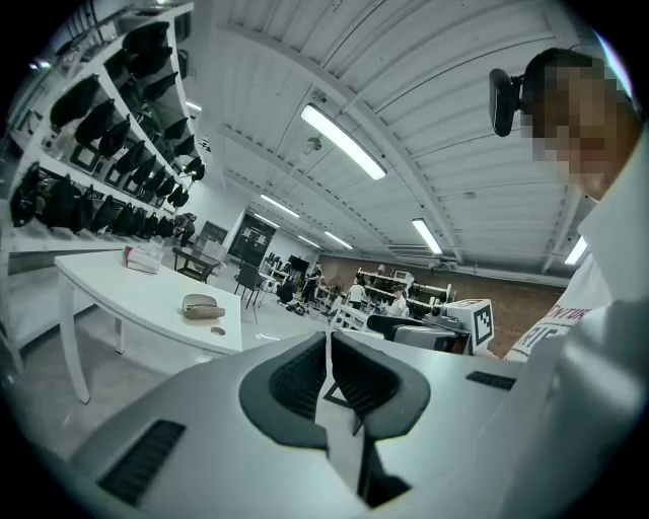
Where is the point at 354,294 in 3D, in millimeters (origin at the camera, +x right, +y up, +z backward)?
(793, -1023, -4084)

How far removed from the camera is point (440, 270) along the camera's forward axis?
3.41 metres

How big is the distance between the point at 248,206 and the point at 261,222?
26.15 inches

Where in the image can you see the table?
(133, 295)

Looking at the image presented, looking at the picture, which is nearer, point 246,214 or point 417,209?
point 417,209

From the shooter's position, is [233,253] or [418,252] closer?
[418,252]

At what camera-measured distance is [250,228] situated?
4.45 meters

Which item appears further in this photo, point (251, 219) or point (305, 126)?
point (251, 219)

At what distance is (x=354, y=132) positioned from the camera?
5.193ft

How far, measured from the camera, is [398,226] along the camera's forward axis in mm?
3369

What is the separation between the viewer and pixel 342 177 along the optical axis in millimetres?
2598

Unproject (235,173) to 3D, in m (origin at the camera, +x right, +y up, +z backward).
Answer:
(-2.653, 2.475, -3.825)

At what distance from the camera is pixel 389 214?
3067 millimetres

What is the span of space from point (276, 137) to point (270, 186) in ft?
6.39

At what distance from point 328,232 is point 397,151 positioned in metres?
3.36

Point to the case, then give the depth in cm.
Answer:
[204,307], 46.6 cm

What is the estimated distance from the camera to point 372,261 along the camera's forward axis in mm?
4755

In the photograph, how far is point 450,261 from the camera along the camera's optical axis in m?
3.13

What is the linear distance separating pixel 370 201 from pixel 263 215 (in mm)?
3265
